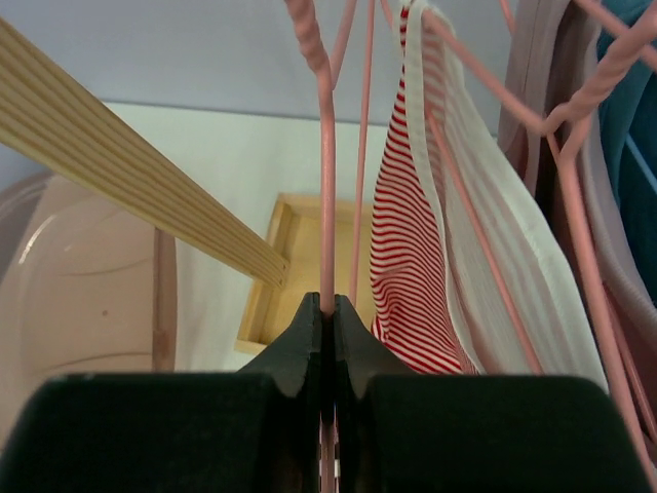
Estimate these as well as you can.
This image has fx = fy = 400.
Question: Checking: how far is the surface at 55,275 from my camera right now, in cm? Answer in JSON.
Answer: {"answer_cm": 68.2}

Question: Compare the depth of the surface at 58,158 and the surface at 180,48. Which is farther? Answer in JSON.
Answer: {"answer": "surface at 180,48"}

Question: Could you check if the surface at 346,337 is closer to the camera than 20cm? Answer in JSON.
Answer: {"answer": true}

Question: At what distance from the camera does the surface at 396,80 appear, in cm? Answer in JSON.
Answer: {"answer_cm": 56.6}

Question: Distance between the surface at 346,337 and the surface at 55,275 please
(Unit: cm) Answer in JSON.
Answer: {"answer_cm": 75.3}

Question: Does the surface at 482,146 fall at a range of less than 30cm from the camera? Answer in JSON.
Answer: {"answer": true}

Question: How far is the surface at 518,108 from me, looking through this camera, in cm? Answer in JSON.
Answer: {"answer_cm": 23.0}

